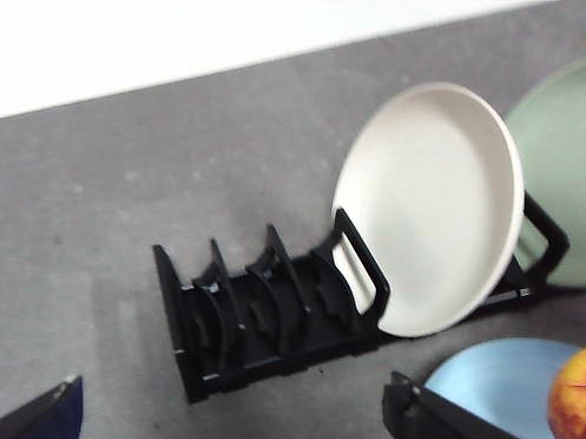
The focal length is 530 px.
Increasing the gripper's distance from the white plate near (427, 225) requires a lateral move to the left.
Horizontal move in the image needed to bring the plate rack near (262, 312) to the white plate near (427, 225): right.
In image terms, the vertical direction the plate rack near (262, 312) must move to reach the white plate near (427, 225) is up.
